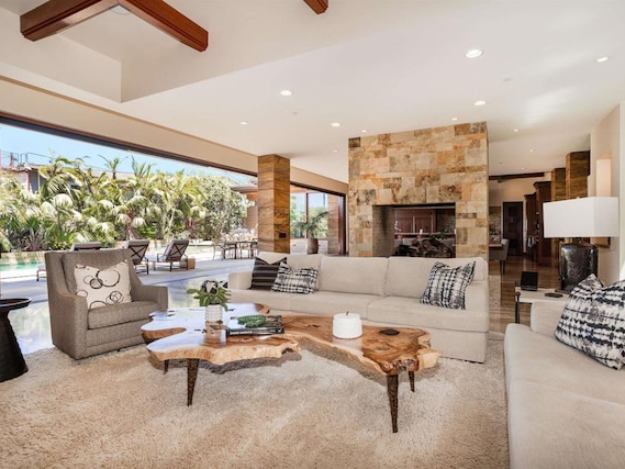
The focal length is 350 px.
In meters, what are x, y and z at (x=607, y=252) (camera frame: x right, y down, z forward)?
(4.31, 0.26, 4.95)

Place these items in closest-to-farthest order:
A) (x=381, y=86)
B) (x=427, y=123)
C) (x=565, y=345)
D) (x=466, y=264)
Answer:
(x=565, y=345) < (x=466, y=264) < (x=381, y=86) < (x=427, y=123)

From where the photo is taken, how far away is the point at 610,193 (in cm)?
487

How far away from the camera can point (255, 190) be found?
14.5 m

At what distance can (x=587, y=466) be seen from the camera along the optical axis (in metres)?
0.96

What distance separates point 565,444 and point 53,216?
933 cm

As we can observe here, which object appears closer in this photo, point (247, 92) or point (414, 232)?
point (247, 92)

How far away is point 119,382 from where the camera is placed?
2.58 m

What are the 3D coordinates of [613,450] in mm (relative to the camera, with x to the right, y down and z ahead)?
(890, 640, 1003)

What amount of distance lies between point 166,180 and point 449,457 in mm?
12107

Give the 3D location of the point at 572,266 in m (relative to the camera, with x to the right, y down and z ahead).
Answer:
(2.17, 0.26, 2.83)

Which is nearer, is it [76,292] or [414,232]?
[76,292]

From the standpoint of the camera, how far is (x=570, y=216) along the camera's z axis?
9.25 ft

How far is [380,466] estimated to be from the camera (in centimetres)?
159

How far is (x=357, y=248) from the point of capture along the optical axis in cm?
639

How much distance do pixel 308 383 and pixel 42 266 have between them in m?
7.61

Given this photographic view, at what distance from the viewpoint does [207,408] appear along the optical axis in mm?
2167

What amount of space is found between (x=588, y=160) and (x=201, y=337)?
8.55 meters

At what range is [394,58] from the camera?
337 centimetres

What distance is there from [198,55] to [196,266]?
25.3 feet

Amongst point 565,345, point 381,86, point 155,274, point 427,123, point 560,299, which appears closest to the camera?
point 565,345

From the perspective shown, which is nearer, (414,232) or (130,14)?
(130,14)

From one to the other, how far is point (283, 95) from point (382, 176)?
2517 millimetres
